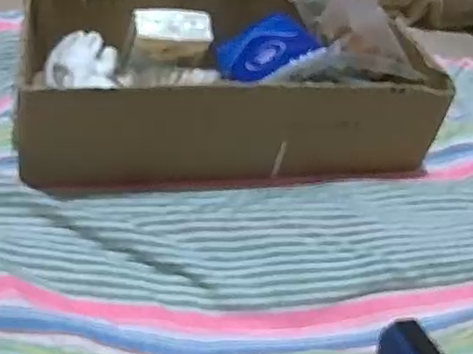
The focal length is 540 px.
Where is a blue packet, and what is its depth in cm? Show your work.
Location: (266, 48)
Edge pixels: (218, 71), (305, 27)
Span in pixels = sqrt((305 - 218)^2 + (71 - 27)^2) = 97 px
Physical span ≈ 6.0 cm
Distance = focal length * physical span / span in pixels = 540 * 6.0 / 97 = 33.4 cm
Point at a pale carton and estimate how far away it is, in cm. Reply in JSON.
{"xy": [171, 35], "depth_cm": 30.7}
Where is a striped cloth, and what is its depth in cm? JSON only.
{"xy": [95, 283], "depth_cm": 24.0}
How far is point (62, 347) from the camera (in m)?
0.202
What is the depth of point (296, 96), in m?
0.269
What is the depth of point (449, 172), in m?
0.336
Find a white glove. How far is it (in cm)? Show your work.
Location: (82, 61)
Edge pixels: (46, 60), (117, 60)
Span in pixels = 117 - 46 = 71 px
Physical span ≈ 4.2 cm
Distance = focal length * physical span / span in pixels = 540 * 4.2 / 71 = 31.9 cm
